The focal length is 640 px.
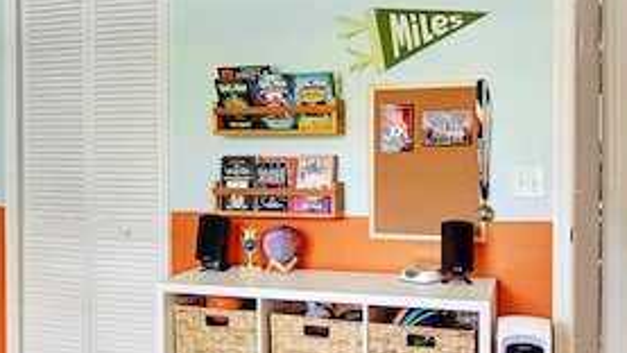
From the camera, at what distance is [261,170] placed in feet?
8.62

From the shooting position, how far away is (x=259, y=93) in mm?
2602

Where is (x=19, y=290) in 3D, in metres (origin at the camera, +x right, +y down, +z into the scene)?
(-1.39, 0.54, 3.14)

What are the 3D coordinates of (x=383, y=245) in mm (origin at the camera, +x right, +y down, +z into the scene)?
(278, 265, 2517)

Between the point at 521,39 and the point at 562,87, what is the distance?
0.23 meters

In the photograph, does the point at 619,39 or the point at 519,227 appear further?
the point at 619,39

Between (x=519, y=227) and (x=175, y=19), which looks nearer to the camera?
(x=519, y=227)

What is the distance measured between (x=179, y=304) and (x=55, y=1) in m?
1.59

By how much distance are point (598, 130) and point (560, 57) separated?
119cm

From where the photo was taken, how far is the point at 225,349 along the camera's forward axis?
234cm

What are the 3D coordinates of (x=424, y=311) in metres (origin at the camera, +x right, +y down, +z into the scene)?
(0.38, 0.45, 2.20)

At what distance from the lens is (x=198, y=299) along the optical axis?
8.23 feet

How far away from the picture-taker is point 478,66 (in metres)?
2.36

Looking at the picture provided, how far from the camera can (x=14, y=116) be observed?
121 inches

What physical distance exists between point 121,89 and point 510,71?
1.69 m

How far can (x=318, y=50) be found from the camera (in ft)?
8.45

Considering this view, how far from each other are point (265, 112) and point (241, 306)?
2.48 feet

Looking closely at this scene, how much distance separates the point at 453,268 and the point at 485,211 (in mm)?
247

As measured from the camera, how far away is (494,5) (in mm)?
2337

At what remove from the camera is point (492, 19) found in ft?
7.68
